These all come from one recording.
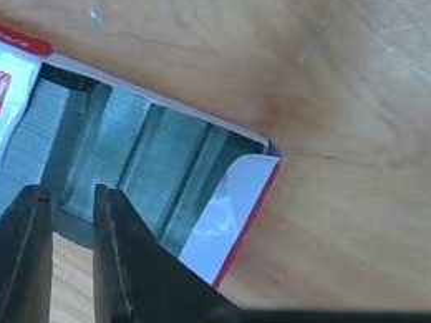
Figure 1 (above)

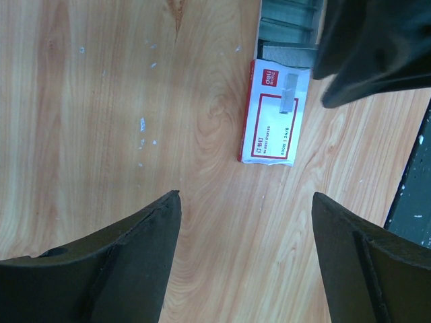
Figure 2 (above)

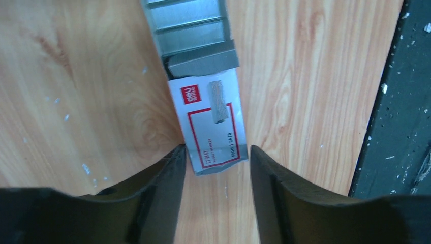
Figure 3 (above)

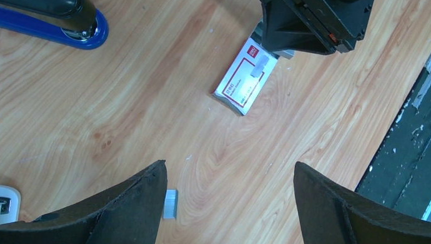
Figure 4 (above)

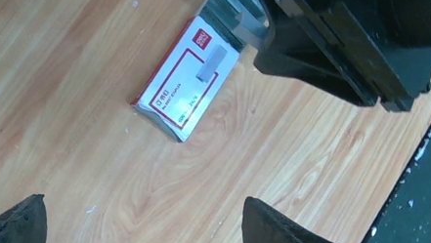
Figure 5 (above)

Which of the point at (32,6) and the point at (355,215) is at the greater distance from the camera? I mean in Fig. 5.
the point at (355,215)

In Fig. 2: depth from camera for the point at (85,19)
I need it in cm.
Maybe 17.5 cm.

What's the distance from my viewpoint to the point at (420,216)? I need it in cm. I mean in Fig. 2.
About 24.1 cm from the camera.

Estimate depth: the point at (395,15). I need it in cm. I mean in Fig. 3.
About 13.7 cm from the camera.

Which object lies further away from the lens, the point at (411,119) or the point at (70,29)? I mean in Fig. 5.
It's the point at (411,119).

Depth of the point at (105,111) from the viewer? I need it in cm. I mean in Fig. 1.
About 15.3 cm.

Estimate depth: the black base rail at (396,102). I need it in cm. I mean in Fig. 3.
It's 16.6 cm away.

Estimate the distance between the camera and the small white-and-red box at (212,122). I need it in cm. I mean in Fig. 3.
13.3 cm or so.

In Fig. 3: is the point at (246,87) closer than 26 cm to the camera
yep

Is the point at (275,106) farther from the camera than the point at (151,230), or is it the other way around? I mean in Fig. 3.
I think the point at (275,106).

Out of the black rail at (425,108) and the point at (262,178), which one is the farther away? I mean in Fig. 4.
Looks like the black rail at (425,108).

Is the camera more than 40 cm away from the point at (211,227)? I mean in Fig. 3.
nope

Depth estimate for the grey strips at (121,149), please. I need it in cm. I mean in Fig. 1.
It's roughly 15.6 cm from the lens.

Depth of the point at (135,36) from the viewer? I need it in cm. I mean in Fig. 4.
Depth: 25.3 cm.

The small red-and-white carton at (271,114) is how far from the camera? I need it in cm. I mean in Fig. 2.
I'd say 19.0 cm.

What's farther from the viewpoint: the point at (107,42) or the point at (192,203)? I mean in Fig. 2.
That's the point at (192,203).

